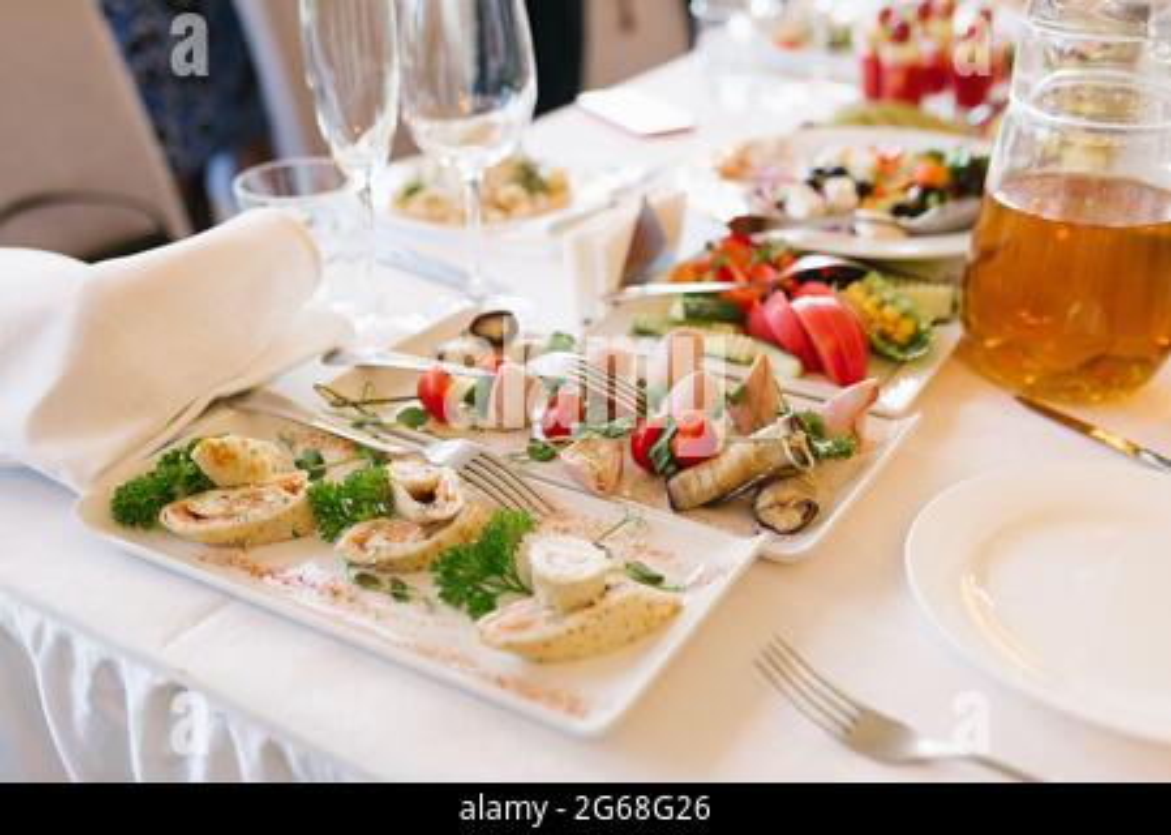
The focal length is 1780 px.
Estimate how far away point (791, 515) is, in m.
0.946
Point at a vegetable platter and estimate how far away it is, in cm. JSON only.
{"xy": [658, 452], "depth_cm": 98.5}
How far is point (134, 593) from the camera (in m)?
0.925
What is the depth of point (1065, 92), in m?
1.054
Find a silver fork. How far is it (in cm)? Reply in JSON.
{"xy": [408, 442], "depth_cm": 104.0}
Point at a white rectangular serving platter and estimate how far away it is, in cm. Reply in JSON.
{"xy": [436, 624], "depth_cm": 88.6}
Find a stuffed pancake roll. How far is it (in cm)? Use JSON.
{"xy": [243, 515], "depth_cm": 94.3}
